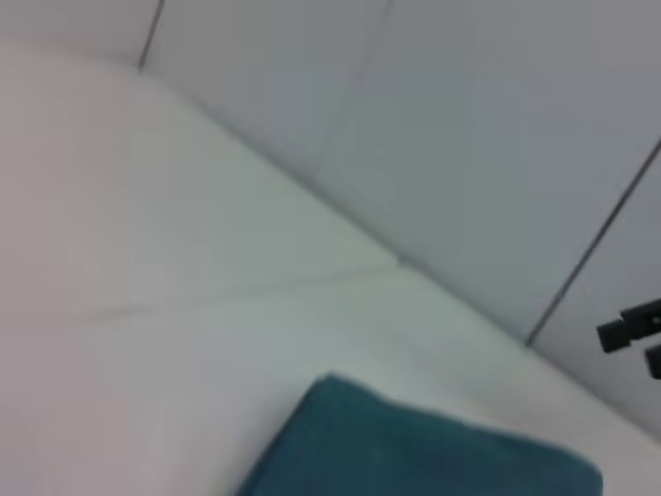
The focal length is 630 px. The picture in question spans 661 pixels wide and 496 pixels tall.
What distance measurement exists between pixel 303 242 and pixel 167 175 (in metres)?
0.16

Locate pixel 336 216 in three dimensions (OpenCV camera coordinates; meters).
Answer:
(0.016, -0.045, 0.807)

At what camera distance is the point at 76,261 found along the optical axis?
452mm

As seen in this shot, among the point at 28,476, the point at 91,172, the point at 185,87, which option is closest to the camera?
the point at 28,476

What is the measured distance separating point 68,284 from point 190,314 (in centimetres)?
8.5

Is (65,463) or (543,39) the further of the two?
(543,39)

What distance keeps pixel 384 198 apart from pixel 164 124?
0.30 m

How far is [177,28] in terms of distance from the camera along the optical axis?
3.447 feet

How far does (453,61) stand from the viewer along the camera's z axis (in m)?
0.77

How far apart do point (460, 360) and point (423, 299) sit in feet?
0.36

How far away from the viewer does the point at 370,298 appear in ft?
2.07

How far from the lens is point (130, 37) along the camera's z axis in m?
1.06

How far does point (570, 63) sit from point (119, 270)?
0.53m

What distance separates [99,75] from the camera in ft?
2.87

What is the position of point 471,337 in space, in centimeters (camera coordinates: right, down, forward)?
(15.4, 9.0, 65.8)

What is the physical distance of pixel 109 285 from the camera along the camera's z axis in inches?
17.51

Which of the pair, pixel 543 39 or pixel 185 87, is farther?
pixel 185 87

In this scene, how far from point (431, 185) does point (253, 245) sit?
0.29 metres

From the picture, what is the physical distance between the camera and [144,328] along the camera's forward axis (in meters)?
0.42

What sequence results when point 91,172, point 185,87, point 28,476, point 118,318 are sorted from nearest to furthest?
point 28,476 → point 118,318 → point 91,172 → point 185,87

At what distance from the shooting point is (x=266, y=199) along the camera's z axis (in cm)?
74.4

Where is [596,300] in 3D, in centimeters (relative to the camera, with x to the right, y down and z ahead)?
(30.3, 5.4, 70.4)

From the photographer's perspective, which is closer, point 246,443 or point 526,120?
point 246,443
